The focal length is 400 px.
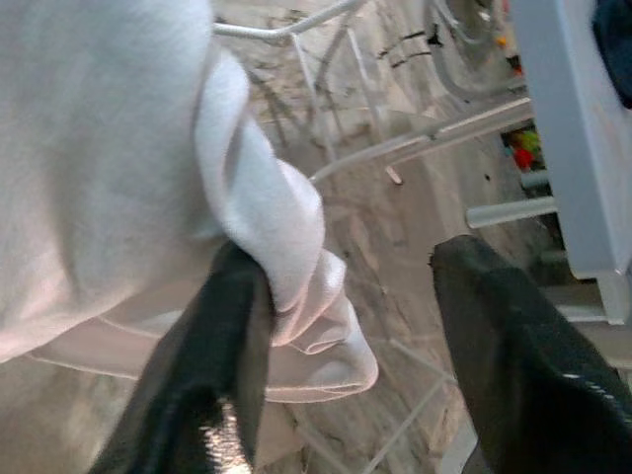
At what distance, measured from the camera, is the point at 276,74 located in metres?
1.00

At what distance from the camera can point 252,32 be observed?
880mm

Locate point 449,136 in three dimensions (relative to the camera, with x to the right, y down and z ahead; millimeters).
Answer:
(276, -194, 823)

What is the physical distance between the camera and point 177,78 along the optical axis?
0.07 metres

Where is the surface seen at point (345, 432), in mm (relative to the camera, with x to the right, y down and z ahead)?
(76, 490, 992)

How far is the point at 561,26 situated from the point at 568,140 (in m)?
0.10

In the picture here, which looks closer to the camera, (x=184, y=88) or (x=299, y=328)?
(x=184, y=88)

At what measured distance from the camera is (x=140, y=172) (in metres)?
0.08

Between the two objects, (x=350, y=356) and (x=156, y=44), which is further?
(x=350, y=356)

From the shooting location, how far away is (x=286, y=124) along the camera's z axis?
100.4cm

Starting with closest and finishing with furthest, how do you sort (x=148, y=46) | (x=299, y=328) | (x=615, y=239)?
(x=148, y=46), (x=299, y=328), (x=615, y=239)

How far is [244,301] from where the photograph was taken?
6.7 cm

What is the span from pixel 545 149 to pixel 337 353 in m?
0.34

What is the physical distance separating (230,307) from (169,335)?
10 millimetres

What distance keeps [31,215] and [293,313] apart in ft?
0.19

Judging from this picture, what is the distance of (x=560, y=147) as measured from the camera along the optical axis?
360mm

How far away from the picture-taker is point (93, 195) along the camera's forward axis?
3.12 inches

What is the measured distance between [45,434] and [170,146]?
0.79 metres

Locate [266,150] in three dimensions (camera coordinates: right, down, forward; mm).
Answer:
(-10, -16, 81)

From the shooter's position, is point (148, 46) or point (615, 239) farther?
point (615, 239)

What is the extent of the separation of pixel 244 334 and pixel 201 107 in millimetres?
42

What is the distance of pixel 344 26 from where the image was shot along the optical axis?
995mm

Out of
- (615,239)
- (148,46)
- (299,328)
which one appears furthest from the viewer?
(615,239)
